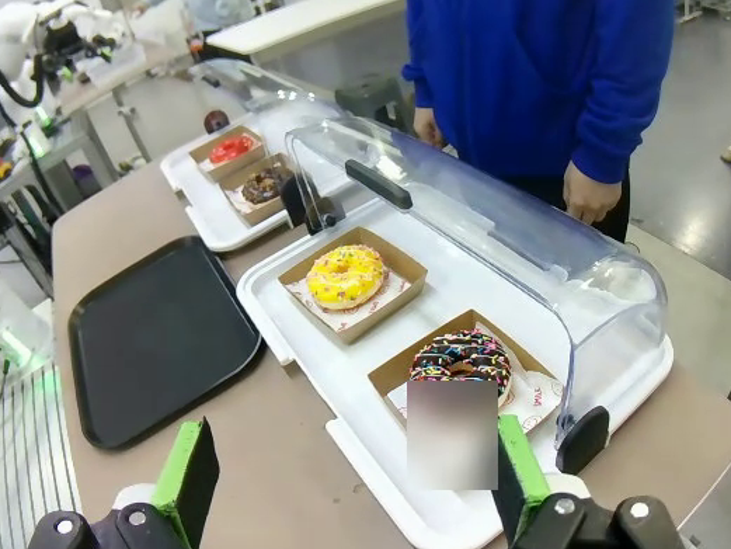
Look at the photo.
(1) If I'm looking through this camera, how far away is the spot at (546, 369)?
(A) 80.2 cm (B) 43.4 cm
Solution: B
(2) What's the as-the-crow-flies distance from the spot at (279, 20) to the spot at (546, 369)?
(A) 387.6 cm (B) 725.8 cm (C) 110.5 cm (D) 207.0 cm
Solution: D
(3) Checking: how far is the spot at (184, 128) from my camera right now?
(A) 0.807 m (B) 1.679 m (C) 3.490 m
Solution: C
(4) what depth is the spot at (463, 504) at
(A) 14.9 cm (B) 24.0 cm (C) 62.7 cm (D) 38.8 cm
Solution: D
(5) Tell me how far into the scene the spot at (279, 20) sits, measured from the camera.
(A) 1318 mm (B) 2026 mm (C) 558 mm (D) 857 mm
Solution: B
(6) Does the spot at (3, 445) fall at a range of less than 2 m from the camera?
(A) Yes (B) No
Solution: A
